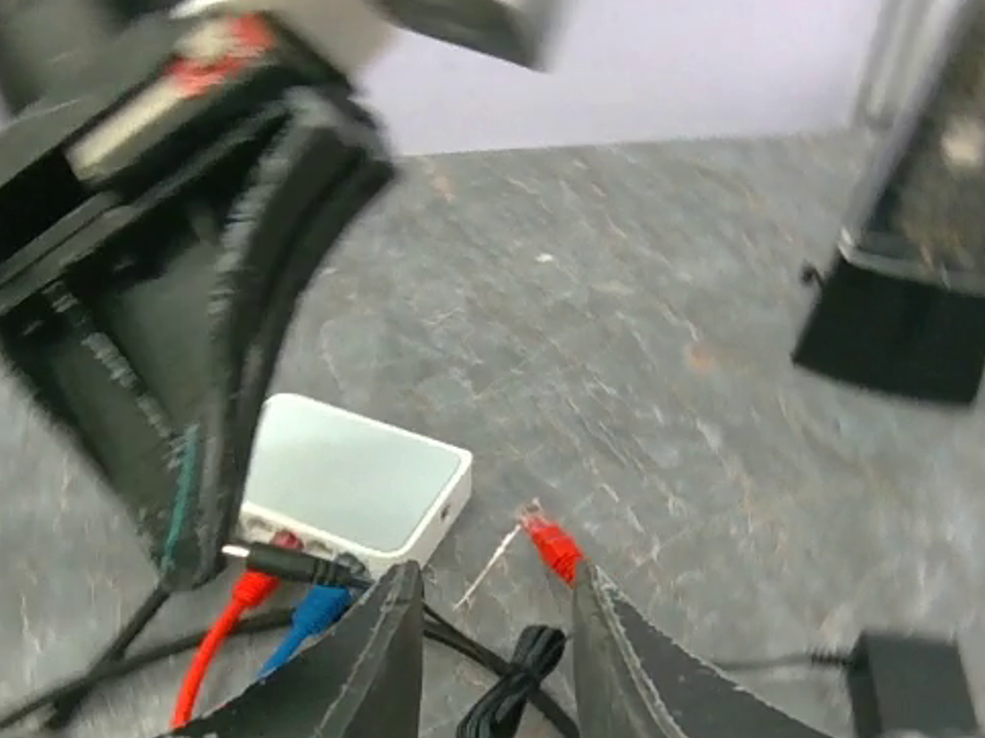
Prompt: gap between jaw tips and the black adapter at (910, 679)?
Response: 21.7 cm.

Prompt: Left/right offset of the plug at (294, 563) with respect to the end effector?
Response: 7.9 cm to the left.

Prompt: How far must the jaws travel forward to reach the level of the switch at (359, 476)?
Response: 15.4 cm.

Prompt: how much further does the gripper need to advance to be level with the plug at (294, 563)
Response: 10.4 cm.

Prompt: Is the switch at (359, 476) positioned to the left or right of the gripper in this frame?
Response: Left.

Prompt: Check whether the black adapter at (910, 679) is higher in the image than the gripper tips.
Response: No.

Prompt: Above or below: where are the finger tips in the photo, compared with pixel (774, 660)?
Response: Above.

